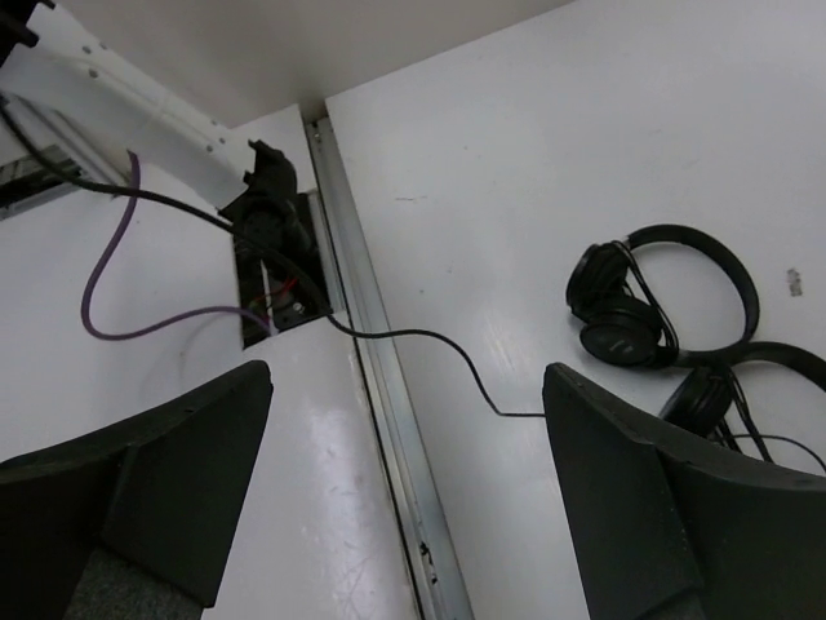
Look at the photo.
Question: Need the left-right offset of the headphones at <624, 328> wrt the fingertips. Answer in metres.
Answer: 0.17 metres right

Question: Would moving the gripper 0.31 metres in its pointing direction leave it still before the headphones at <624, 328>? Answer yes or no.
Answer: no

